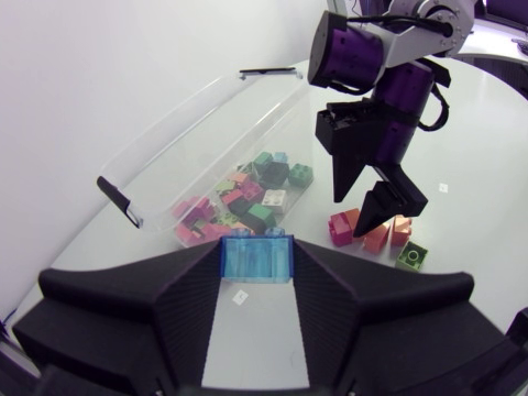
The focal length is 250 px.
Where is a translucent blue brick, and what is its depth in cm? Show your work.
Location: (259, 260)
Endpoints: (256, 235), (256, 283)
Size in the image = 283 − 235 = 48 px
Physical size ≈ 2.1 cm
Distance = focal length × physical size ÷ size in the image = 250 × 2.1 ÷ 48 = 10.9 cm
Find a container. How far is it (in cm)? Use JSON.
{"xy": [189, 119], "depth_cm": 37.7}
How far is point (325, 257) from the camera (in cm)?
7.3
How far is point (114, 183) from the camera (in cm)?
30.3
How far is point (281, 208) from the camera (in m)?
0.354
